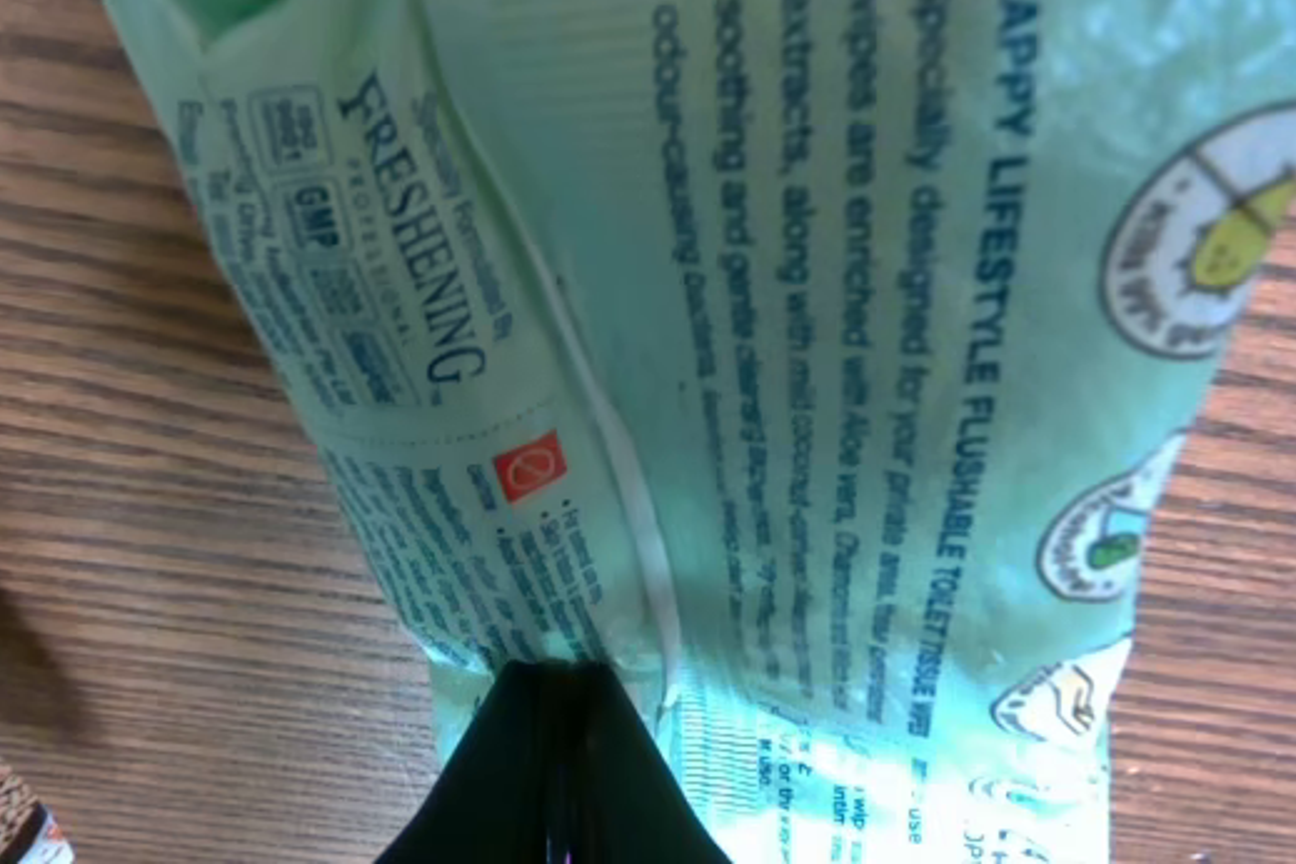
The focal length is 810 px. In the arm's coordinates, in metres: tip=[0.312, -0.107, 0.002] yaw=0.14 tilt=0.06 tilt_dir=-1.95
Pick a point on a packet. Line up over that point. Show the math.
Packet: at (737, 260)
Going straight down, the gripper lands at: (553, 673)
Gap right in the picture ≈ 0.016 m
Gap up in the picture ≈ 0.053 m
Picture right, in the arm's axes = (cos(yaw), sin(yaw)) = (cos(0.14), sin(0.14)) = (0.990, 0.140)
Picture up, in the arm's axes = (-sin(yaw), cos(yaw)) = (-0.140, 0.990)
Move = gap right × picture right + gap up × picture up = 0.016 × (0.990, 0.140) + 0.053 × (-0.140, 0.990) = (0.008, 0.055) m
New position = tip + move = (0.312, -0.107) + (0.008, 0.055) = (0.320, -0.052) m
Distance to move = √(0.008² + 0.055²) = 0.056 m
Lined up before the move (within 0.02 m)? 0.056 ≥ 0.02, so no
